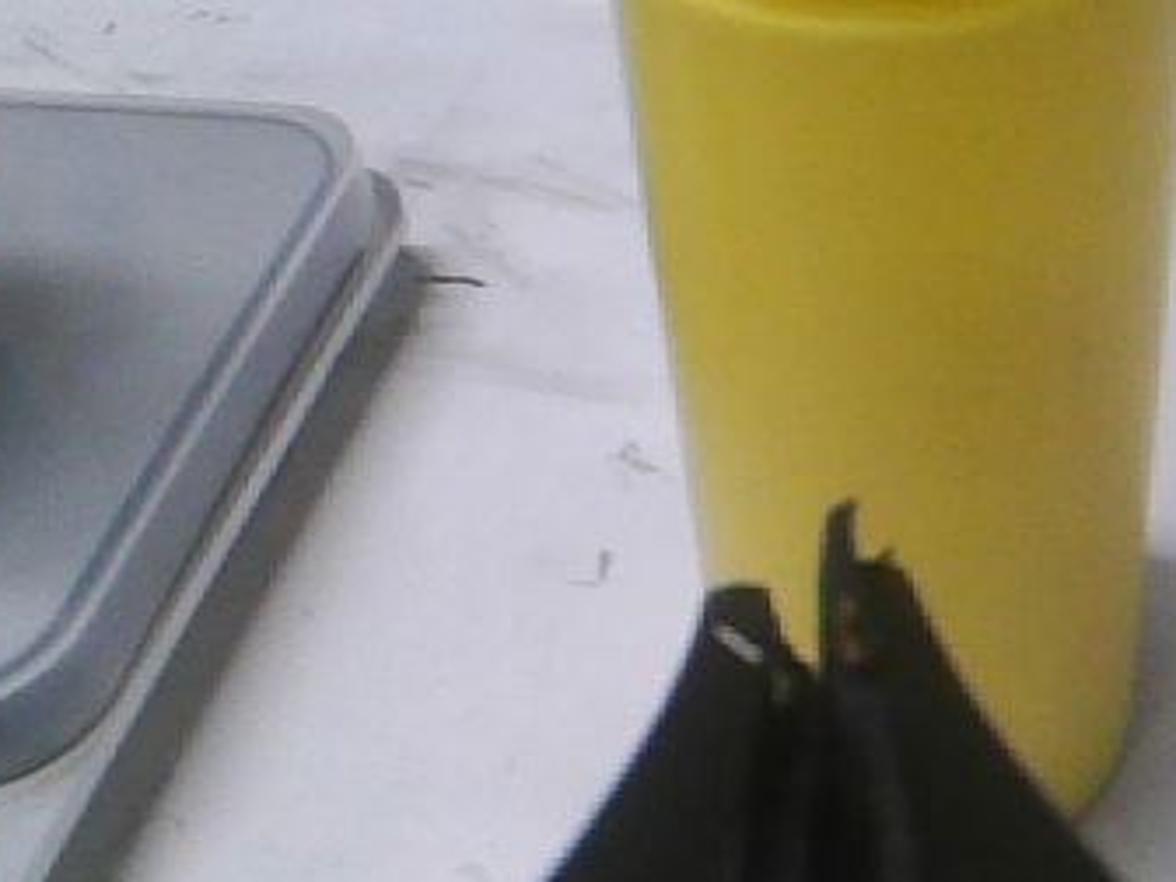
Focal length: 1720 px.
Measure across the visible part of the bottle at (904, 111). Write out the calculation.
True span ≈ 5.7 cm
Endpoints: (630, 78), (1172, 145)
Span in the image = √((1172 − 630)² + (145 − 78)²) = 546 px
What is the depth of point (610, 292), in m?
0.35
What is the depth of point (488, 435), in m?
0.32
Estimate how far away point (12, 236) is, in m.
0.32
